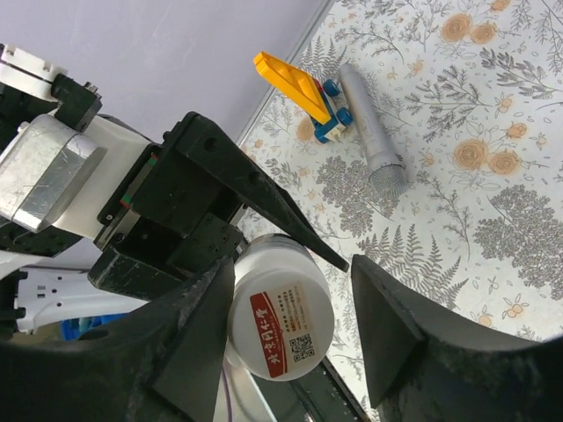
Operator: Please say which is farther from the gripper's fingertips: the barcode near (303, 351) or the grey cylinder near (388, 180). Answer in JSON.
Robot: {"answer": "grey cylinder"}
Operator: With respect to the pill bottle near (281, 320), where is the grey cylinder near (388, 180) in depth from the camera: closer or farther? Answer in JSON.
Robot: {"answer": "farther"}
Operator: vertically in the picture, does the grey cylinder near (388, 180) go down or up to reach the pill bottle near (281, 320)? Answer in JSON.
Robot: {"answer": "down"}
